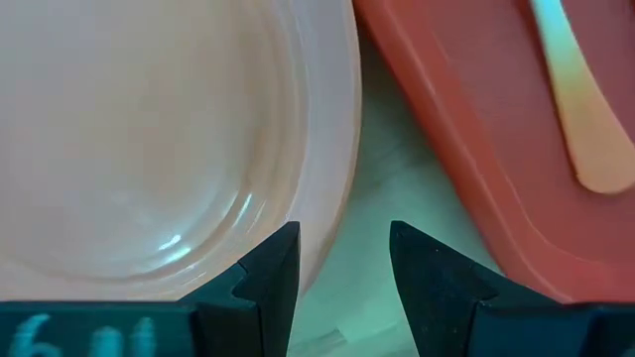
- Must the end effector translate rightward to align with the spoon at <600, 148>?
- Yes
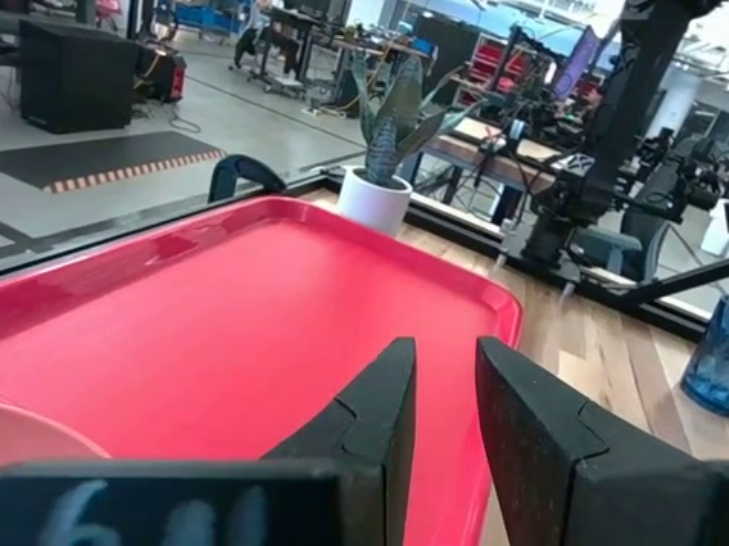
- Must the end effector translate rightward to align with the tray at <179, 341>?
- No
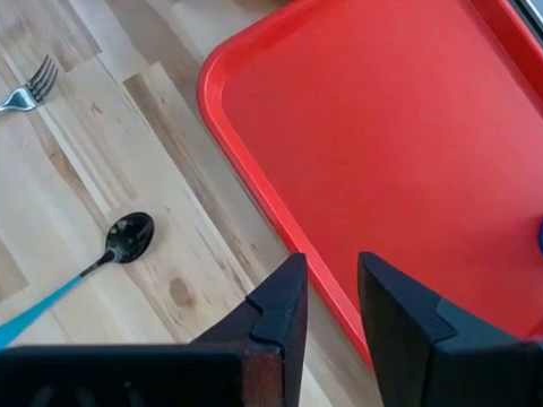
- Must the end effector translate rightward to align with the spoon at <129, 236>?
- No
